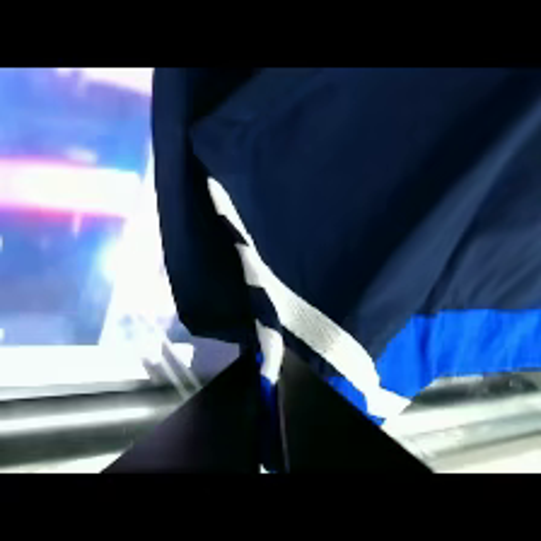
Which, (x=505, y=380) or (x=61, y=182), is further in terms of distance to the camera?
(x=505, y=380)

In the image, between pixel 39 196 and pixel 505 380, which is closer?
pixel 39 196

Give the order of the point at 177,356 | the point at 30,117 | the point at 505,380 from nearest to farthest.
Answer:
1. the point at 30,117
2. the point at 177,356
3. the point at 505,380

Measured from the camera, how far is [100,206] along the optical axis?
172 mm

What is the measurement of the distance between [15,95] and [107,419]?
115mm

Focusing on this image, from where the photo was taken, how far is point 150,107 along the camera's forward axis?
0.538ft

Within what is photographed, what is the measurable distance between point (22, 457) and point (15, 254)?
76 millimetres

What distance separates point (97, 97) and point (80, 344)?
0.079 m

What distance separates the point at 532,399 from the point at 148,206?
0.299m

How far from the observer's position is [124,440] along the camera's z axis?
0.216 meters

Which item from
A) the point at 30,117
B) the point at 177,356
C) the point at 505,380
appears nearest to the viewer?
the point at 30,117

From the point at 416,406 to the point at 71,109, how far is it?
238 mm

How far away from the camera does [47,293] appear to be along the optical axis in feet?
0.579

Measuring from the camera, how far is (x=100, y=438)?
0.211 m

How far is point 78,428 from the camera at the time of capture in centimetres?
20.4

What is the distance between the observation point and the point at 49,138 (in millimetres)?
156

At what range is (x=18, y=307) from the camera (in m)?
0.174

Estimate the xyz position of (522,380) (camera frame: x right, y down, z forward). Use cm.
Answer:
(16.5, 6.2, 35.5)

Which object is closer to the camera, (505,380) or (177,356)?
(177,356)

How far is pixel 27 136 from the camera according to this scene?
6.01 inches

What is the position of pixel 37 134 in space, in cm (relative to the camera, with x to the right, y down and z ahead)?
(-5.7, -3.9, 15.3)

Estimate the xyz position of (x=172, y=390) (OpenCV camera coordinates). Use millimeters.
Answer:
(-30, 41, 217)

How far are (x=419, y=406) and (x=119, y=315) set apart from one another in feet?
0.621
